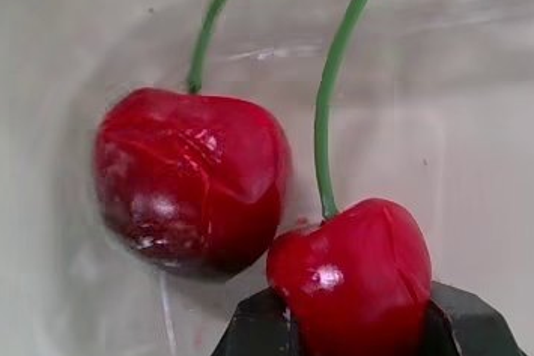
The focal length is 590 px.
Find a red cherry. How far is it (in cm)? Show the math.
Position in the image: (193, 167)
Opposite edges: (94, 172), (284, 194)
Size in pixels = sqrt((284 - 94)^2 + (194 - 172)^2) = 191 px
True size: about 2.8 cm
Depth = focal length * true size / size in pixels = 590 * 2.8 / 191 = 8.6 cm
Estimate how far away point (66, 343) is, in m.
0.107
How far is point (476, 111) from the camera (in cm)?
9.7
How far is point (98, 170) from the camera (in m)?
0.086
